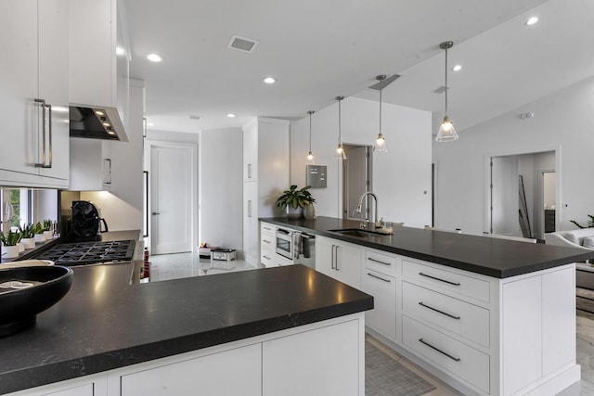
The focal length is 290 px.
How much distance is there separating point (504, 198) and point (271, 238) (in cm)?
658

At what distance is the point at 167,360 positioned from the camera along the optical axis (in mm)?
814

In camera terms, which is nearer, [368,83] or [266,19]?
[266,19]

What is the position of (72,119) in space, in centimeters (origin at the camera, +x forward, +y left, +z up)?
(168, 129, 45)

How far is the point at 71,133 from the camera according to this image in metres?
1.86

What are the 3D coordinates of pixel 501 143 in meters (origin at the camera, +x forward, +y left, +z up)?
(6.99, -4.90, 1.31)

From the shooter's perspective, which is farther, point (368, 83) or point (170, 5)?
point (368, 83)

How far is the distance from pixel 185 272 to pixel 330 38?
3.99 metres

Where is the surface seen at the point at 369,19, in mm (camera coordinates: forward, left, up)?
(2119, -529, 1294)

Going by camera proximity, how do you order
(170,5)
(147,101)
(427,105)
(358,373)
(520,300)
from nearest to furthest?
1. (358,373)
2. (520,300)
3. (170,5)
4. (147,101)
5. (427,105)

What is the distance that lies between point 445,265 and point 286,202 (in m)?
3.17

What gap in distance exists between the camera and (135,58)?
2680mm

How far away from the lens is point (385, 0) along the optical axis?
190cm

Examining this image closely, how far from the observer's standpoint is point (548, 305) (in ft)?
5.77

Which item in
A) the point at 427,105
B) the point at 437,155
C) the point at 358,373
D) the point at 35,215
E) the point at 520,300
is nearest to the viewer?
the point at 358,373

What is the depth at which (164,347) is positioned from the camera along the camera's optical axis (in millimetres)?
784

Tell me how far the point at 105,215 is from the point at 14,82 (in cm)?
286

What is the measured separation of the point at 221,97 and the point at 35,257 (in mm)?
2684

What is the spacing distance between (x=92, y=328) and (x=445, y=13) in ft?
8.59

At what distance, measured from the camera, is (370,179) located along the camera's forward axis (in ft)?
18.7

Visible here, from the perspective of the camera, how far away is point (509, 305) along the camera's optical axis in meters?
1.57

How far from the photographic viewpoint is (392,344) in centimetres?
229

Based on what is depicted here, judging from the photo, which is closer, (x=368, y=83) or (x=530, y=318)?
(x=530, y=318)
